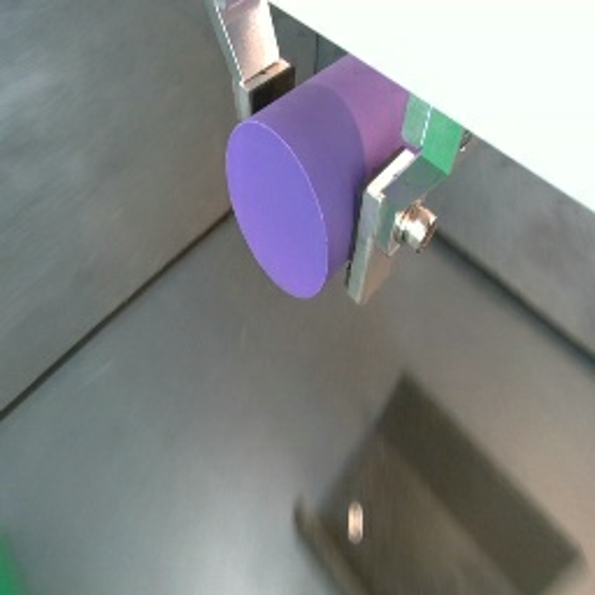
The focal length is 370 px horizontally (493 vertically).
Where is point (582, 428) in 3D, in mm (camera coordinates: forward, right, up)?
(257, 208, -69)

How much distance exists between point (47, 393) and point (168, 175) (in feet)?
0.560

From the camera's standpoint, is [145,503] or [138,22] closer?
[145,503]

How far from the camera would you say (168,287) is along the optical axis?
332 millimetres

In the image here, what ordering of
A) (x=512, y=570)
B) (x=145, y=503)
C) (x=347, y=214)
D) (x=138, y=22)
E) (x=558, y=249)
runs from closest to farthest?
(x=347, y=214), (x=512, y=570), (x=145, y=503), (x=558, y=249), (x=138, y=22)

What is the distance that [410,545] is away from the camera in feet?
0.746

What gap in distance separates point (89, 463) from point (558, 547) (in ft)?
1.002

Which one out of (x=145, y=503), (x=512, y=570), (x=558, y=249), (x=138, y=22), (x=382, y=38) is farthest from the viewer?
(x=138, y=22)

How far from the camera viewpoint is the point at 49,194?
28.7cm

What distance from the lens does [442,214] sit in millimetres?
325

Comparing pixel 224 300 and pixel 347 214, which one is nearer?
pixel 347 214

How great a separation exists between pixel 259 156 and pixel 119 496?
223 mm

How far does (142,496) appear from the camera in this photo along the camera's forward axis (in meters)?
0.256

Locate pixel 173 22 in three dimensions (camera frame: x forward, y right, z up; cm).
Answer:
(32.0, -10.4, 18.5)

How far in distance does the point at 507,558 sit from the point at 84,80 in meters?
0.396

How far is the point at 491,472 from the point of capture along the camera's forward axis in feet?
0.711

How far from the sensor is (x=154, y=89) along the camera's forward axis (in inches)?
12.50

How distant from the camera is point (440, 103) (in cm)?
7.4

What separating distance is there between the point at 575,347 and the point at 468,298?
0.082m

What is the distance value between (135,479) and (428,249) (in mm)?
282

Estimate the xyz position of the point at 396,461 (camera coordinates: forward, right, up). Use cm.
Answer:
(24.9, 7.3, -8.3)

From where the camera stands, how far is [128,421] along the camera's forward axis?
28.1 centimetres

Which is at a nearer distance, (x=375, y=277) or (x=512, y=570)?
(x=375, y=277)
